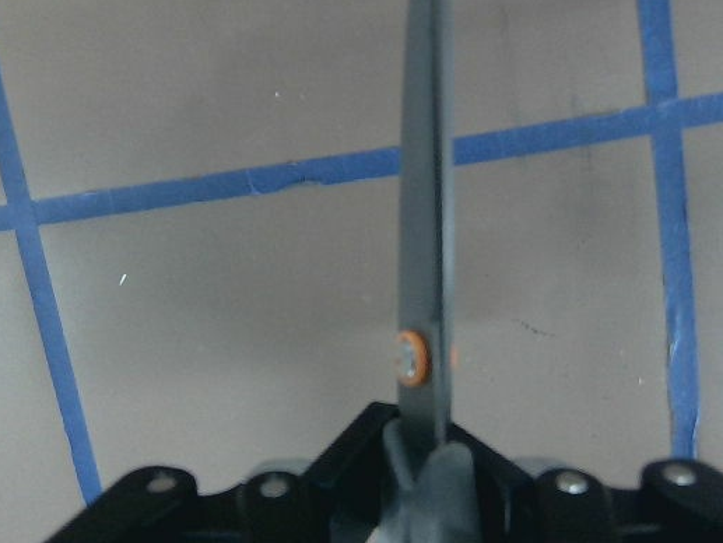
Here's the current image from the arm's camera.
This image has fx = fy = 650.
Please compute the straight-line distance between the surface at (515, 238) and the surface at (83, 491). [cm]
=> 20.5 cm
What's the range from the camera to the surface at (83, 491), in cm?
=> 27.3 cm
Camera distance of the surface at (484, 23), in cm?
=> 22.3 cm
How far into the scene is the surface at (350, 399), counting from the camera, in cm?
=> 25.4 cm
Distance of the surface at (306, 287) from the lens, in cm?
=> 24.6 cm
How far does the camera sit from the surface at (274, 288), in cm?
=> 24.8 cm
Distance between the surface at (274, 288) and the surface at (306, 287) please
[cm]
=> 1.2 cm
